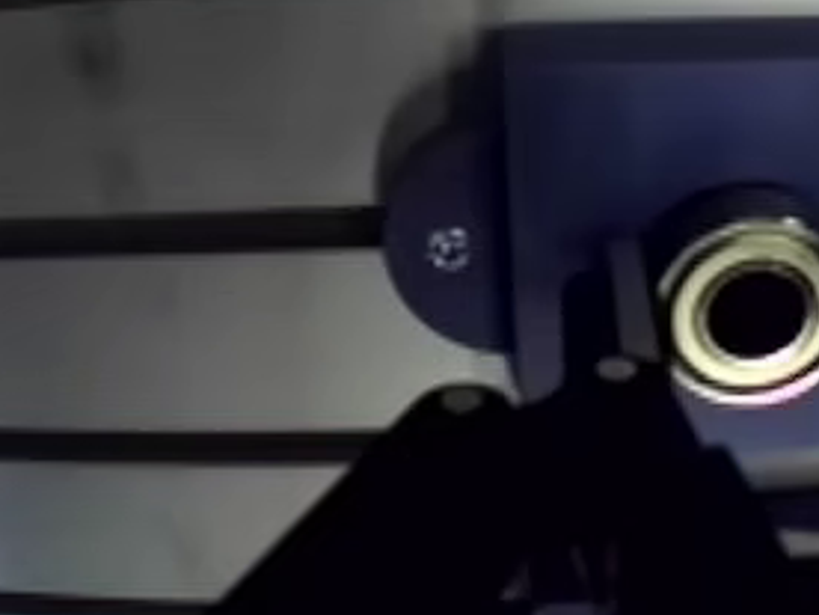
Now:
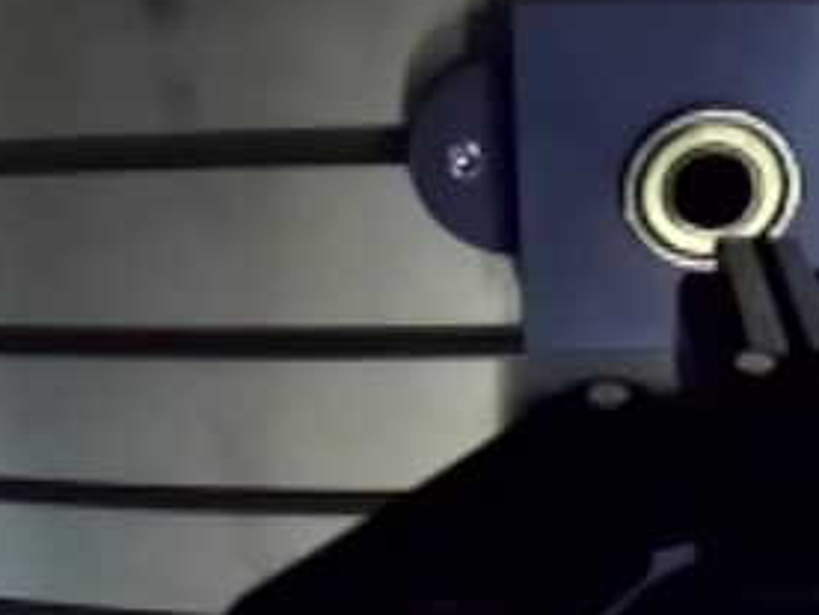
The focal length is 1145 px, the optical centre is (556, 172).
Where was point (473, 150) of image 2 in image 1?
[459, 235]
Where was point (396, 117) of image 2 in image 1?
[369, 196]
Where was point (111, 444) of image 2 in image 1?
[60, 554]
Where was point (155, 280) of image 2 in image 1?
[100, 379]
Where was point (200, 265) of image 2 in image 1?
[149, 363]
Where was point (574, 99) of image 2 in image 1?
[577, 177]
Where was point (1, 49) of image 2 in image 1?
out of view
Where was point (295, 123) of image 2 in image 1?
[252, 203]
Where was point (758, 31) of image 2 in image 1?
[791, 93]
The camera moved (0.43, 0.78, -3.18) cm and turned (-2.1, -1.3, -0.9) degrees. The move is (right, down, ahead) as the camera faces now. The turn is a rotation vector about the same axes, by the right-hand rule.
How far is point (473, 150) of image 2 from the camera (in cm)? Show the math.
Same point in image 1: (459, 235)
Lens distortion: small
Without the rotation = (459, 235) rotated by (2.1, 1.3, 0.9) degrees = (485, 192)
Disparity in y = 192 - 150 = 42 px
Pixels from centre = 192 - 172 = 20 px
Depth = (focal length × move down - pixels from centre × move ahead) / disparity = (1145 × 0.78 - 20 × (-3.18)) / 42 = (893.1 - (-63.6)) / 42 = 956.7 / 42 = 22.8 cm
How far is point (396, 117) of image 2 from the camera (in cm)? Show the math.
Same point in image 1: (369, 196)
Lens distortion: small
Without the rotation = (369, 196) rotated by (2.1, 1.3, 0.9) degrees = (396, 151)
Disparity in y = 151 - 117 = 34 px
Pixels from centre = 151 - 172 = -21 px
Depth = (focal length × move down - pixels from centre × move ahead) / disparity = (1145 × 0.78 - (-21) × (-3.18)) / 34 = (893.1 - 66.78) / 34 = 826.32 / 34 = 24.3 cm
